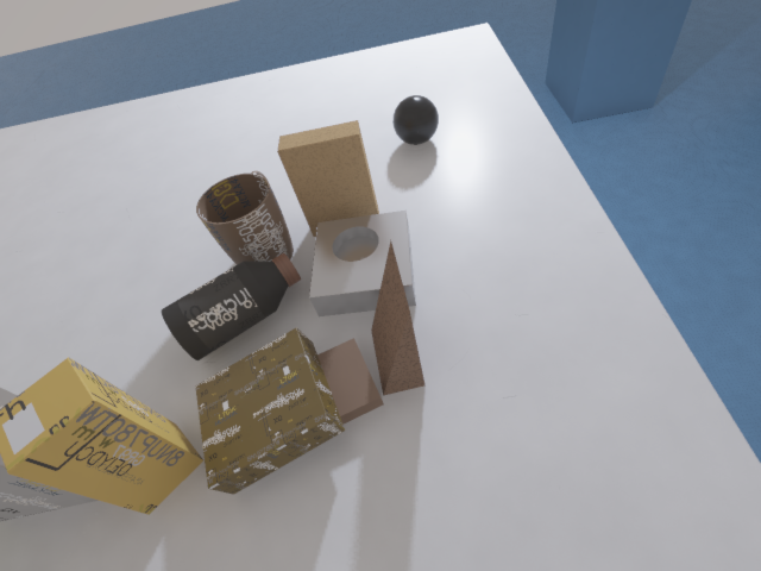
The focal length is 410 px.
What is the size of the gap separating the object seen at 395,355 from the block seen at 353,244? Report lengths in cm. 1.6
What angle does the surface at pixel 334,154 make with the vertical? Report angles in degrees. 0
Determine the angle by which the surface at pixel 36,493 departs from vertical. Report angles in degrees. 0
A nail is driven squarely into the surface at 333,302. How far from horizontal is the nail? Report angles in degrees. 0
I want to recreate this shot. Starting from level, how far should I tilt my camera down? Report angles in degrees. 51
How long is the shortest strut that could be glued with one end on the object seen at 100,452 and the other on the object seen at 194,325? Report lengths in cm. 4.9
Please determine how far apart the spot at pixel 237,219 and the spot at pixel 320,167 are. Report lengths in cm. 8.9
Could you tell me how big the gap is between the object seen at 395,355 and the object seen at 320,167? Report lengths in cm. 12.9
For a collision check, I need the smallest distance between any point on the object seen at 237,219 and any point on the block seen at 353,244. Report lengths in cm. 3.1
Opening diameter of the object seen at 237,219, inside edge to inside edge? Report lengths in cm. 6.8
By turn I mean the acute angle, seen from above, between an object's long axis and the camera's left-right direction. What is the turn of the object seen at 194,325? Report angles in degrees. 35
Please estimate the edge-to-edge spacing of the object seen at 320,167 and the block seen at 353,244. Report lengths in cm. 1.2
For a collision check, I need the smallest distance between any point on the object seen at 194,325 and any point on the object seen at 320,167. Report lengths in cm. 5.4
